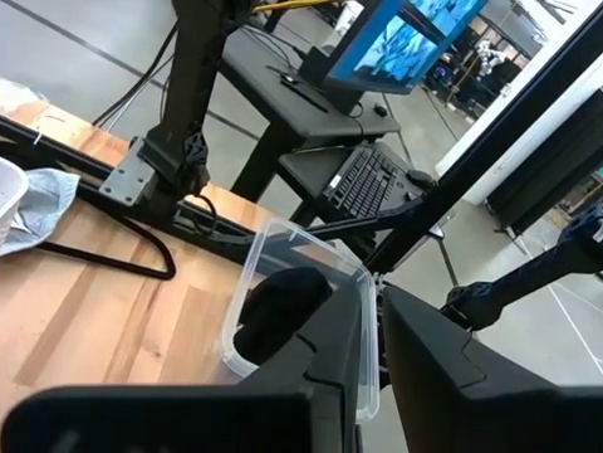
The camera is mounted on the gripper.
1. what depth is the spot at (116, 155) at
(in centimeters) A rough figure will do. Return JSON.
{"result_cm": 70}
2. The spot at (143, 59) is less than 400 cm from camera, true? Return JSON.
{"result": true}
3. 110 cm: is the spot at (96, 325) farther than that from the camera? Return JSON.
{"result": false}
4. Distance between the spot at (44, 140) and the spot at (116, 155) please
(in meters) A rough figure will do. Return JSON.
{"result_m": 0.10}
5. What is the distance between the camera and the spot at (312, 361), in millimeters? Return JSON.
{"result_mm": 64}
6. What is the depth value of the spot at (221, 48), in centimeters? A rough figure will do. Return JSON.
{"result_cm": 45}
